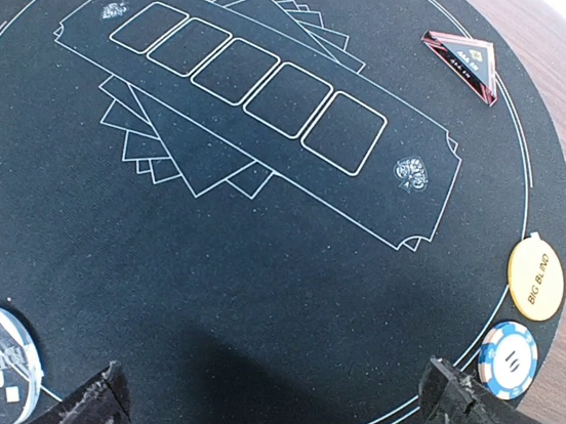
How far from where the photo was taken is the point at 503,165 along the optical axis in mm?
190

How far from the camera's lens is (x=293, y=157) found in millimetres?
169

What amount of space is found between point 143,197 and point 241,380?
9.2 cm

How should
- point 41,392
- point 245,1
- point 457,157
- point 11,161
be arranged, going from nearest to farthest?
point 41,392, point 11,161, point 457,157, point 245,1

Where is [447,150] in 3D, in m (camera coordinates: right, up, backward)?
(0.096, 0.036, -0.186)

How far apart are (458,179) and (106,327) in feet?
0.635

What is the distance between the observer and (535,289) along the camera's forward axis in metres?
0.159

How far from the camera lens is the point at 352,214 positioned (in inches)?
6.42

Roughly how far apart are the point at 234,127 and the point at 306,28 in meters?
0.093

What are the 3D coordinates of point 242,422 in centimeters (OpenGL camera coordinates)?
(-1.6, -8.7, -12.4)

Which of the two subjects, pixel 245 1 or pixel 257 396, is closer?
pixel 257 396

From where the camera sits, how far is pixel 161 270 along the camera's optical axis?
0.465 ft

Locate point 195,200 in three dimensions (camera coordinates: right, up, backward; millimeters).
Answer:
(-40, 5, -155)

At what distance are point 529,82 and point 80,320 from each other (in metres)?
0.348

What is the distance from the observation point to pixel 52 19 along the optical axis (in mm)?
185

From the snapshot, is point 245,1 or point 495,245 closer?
point 495,245

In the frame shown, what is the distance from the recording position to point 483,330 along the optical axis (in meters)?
0.151

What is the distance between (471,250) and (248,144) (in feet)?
0.420

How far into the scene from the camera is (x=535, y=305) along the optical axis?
0.509ft

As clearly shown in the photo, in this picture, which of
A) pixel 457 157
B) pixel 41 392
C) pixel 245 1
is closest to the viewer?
pixel 41 392

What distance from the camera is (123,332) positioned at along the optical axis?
0.130 meters

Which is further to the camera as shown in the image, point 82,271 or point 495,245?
point 495,245
